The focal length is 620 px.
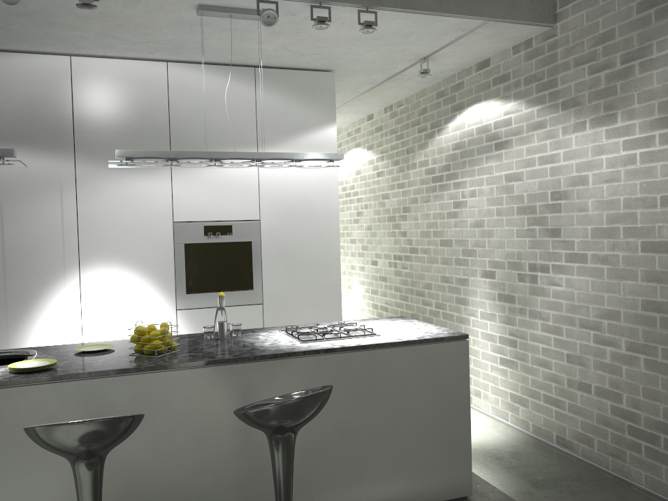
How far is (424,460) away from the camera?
11.7 feet

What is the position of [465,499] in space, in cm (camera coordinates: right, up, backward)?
(78, -147, -367)

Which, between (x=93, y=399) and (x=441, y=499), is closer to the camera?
(x=93, y=399)

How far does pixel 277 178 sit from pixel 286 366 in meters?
2.28

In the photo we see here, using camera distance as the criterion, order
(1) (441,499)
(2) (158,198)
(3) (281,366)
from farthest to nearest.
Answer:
(2) (158,198), (1) (441,499), (3) (281,366)

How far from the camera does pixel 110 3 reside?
12.0 feet

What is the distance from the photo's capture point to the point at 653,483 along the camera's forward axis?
3658mm

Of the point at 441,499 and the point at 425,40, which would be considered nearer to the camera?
the point at 441,499

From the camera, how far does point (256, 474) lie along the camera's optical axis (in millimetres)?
3244

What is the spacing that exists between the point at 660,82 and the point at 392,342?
6.95ft

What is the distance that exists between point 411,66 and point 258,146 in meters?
1.48

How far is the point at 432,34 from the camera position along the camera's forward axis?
4433 millimetres

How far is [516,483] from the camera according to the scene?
3881 millimetres

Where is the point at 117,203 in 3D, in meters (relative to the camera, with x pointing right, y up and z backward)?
(-1.66, 0.36, -4.78)

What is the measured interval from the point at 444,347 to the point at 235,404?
1.23 meters

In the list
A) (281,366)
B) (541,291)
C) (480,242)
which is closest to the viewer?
(281,366)

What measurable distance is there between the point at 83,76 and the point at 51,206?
1.01m

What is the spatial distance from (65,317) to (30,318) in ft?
0.78

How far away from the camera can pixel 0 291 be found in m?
4.53

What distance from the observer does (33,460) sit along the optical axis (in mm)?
2891

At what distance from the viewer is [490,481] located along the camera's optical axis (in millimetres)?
3926

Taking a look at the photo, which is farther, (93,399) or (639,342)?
(639,342)

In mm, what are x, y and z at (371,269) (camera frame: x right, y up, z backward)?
(459, -231, -7596)
